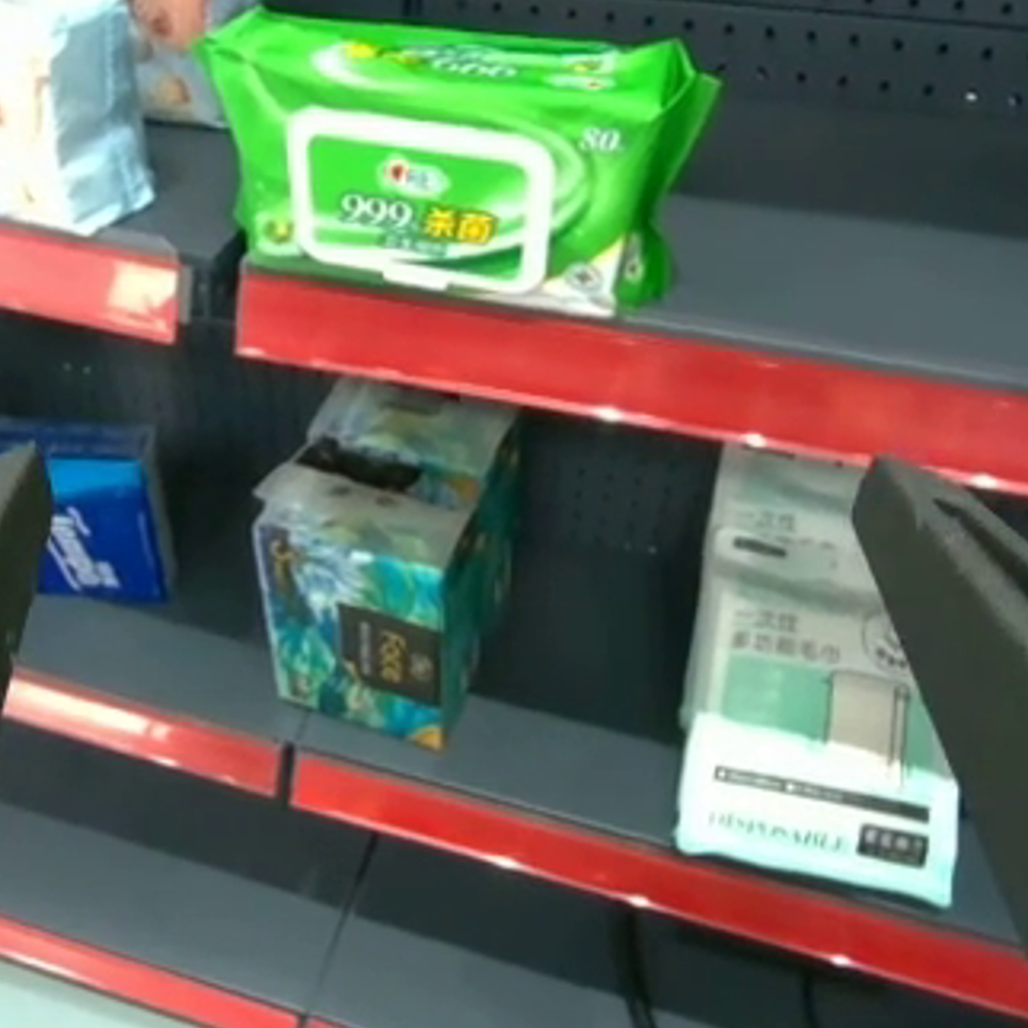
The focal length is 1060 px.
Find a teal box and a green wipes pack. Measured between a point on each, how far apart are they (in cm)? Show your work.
Teal box: at (384, 563), depth ≈ 64.6 cm
Green wipes pack: at (461, 161), depth ≈ 42.2 cm
Offset in the image plane ≈ 16.9 cm
Depth offset = 64.6 - 42.2 = 22.4 cm
Straight-line distance = √(offset in the image plane² + depth offset²) = √(16.9² + 22.4²) = 28.1 cm
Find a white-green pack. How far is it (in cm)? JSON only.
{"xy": [825, 694], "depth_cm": 70.2}
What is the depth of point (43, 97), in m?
0.471
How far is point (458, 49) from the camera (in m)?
0.439
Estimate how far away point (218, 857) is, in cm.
104.2
